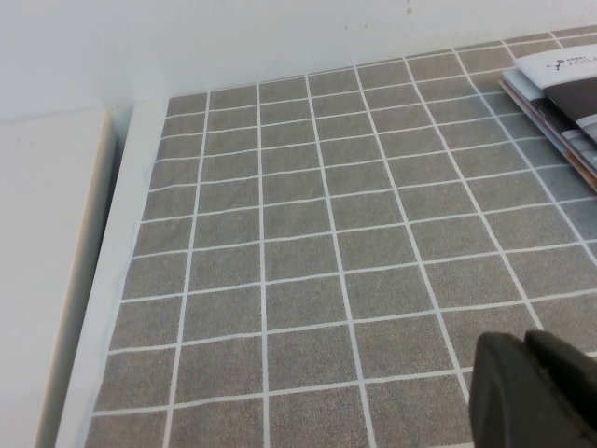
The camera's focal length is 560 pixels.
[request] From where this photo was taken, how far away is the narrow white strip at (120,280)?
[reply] 39.9 cm
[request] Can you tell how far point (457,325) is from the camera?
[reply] 33.0 cm
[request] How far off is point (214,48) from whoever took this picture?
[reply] 56.2 cm
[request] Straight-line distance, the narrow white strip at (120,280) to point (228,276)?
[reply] 7.8 cm
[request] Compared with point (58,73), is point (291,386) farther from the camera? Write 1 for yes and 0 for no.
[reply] 0
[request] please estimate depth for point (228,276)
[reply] 38.7 cm
